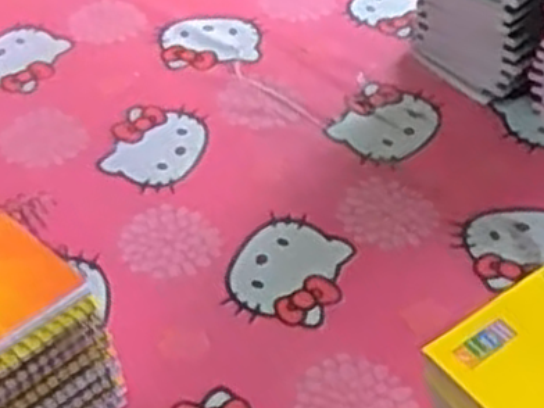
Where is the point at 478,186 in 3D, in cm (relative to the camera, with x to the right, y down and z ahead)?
(14.0, -1.2, 71.0)

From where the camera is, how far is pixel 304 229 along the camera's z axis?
68.9 cm

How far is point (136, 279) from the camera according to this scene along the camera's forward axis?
664mm

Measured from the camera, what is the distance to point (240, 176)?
73.0 cm

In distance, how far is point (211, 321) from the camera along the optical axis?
2.097ft

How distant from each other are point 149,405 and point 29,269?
11.2cm

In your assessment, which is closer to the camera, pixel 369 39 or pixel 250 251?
pixel 250 251

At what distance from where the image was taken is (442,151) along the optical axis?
2.426 feet

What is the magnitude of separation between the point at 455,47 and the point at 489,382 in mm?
371

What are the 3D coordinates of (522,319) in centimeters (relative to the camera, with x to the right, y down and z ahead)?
(11.3, 5.2, 47.7)

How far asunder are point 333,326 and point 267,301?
0.153ft

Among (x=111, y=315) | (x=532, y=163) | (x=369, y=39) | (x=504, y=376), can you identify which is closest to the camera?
(x=504, y=376)

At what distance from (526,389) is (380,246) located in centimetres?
23.3

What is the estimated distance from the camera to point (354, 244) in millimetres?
677

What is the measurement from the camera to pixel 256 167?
73.6cm

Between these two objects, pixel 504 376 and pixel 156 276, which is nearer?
pixel 504 376

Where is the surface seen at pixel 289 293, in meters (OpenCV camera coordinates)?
(0.011, 0.055, 0.653)

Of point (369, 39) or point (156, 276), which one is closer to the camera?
point (156, 276)

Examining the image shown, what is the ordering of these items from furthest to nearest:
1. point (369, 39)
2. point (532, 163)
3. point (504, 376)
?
point (369, 39) > point (532, 163) > point (504, 376)

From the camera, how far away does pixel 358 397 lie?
593mm

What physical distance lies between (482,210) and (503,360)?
24.1 centimetres

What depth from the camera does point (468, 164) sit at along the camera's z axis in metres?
0.73

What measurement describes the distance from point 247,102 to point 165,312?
0.21m
